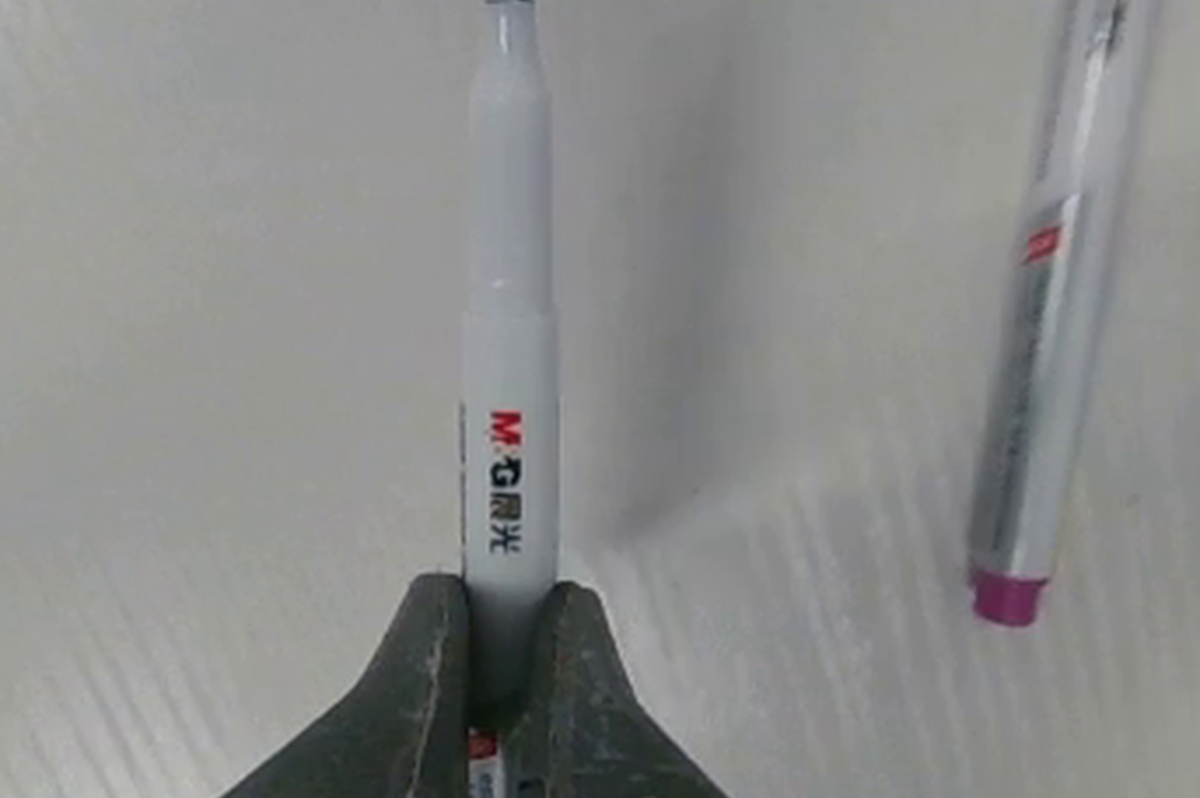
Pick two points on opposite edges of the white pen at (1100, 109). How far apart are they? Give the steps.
Actual size ≈ 1.1 cm
Edges: (1052, 101), (1139, 117)
Size in pixels = √((1139 - 1052)² + (117 - 101)²) = 88 px
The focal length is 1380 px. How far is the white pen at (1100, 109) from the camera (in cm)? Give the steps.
Depth = focal length · actual size / size in pixels = 1380 · 1.1 / 88 = 17.3 cm
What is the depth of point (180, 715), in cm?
19.0
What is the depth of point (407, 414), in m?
0.180
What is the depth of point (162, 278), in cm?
17.4
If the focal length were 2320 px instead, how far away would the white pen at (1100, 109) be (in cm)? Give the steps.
Depth = focal length · actual size / size in pixels = 2320 · 1.1 / 88 = 29.0 cm
